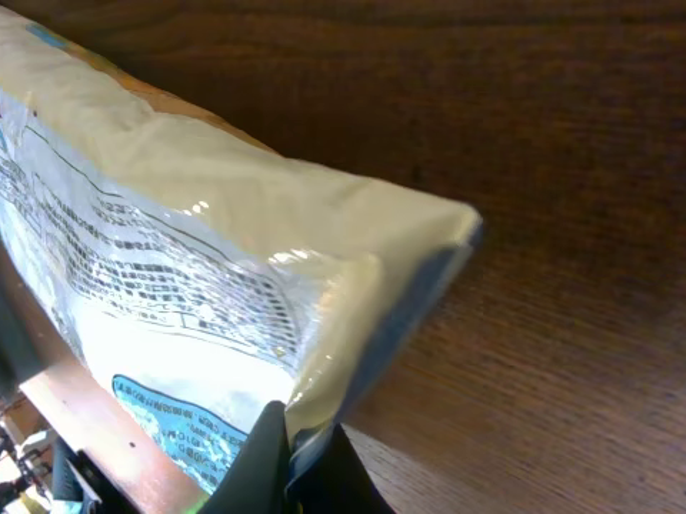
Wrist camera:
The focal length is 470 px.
(1) What's the camera's distance to the point at (453, 169) (centimetres)?
Solution: 8.1
(2) What's the camera's distance to the point at (287, 303) (centimetres)?
Solution: 8.9
(3) What's the camera's distance to the point at (230, 240) (centimetres)?
Solution: 9.1
(4) What's the camera's distance to the point at (105, 52) (centimetres)?
Solution: 13.2
(5) What's the camera's distance to the point at (462, 253) (centimetres)?
Solution: 8.2
